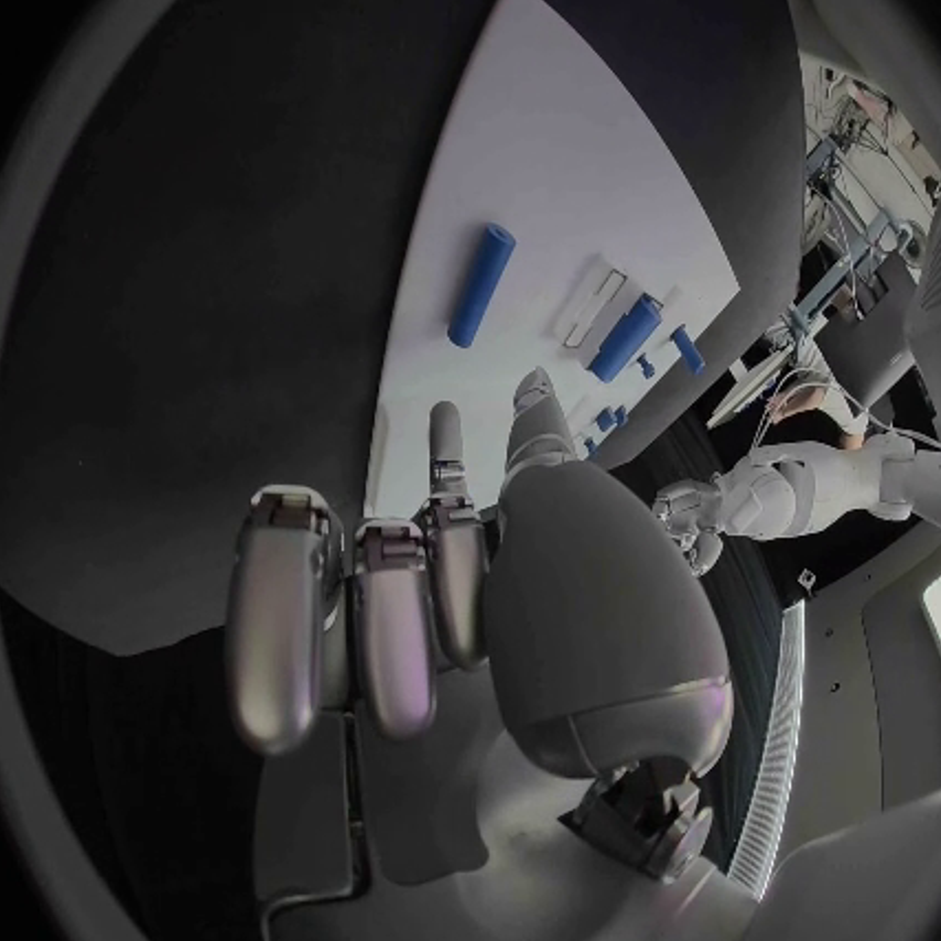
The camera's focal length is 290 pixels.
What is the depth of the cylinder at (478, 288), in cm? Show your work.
Actual size ≈ 4.9 cm
Endpoints: (458, 344), (501, 228)
Size in the image = √((501 − 458)² + (344 − 228)²) = 124 px
Depth = focal length × actual size / size in the image = 290 × 4.9 / 124 = 11.5 cm
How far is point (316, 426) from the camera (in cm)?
15.1
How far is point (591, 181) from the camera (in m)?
0.112
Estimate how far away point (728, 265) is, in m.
0.223
